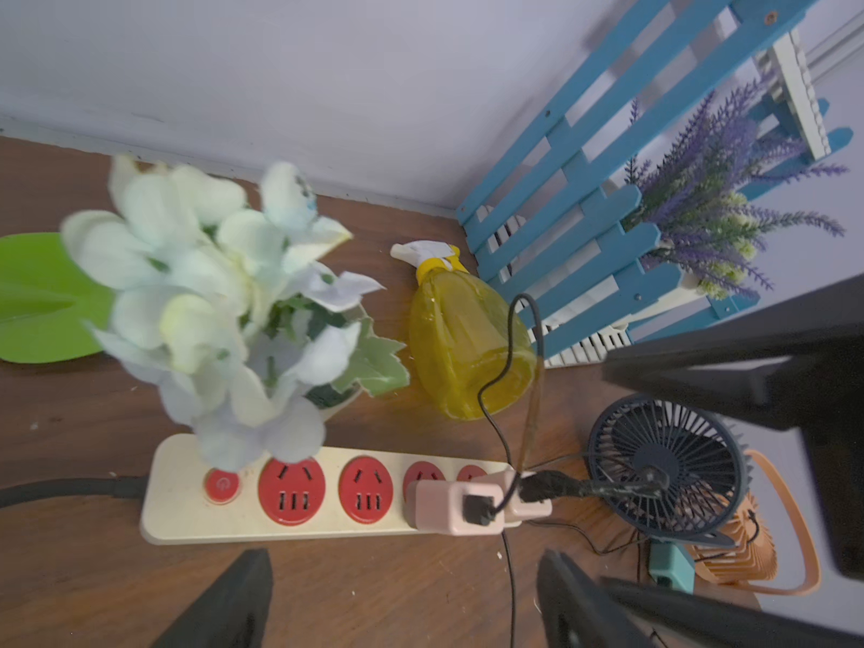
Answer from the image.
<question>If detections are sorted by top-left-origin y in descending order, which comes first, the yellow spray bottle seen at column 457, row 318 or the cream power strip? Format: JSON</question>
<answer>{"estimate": "the cream power strip"}</answer>
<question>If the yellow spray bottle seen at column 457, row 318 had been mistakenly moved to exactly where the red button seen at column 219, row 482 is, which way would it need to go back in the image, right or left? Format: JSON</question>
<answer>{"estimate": "right"}</answer>
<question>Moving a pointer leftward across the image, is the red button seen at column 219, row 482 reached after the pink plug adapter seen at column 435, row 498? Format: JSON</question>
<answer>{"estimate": "yes"}</answer>
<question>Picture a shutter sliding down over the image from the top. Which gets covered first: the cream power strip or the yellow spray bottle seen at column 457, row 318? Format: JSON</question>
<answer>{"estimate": "the yellow spray bottle"}</answer>
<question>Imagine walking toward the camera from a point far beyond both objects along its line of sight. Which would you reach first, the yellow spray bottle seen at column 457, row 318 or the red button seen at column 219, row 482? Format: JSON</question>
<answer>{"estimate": "the yellow spray bottle"}</answer>
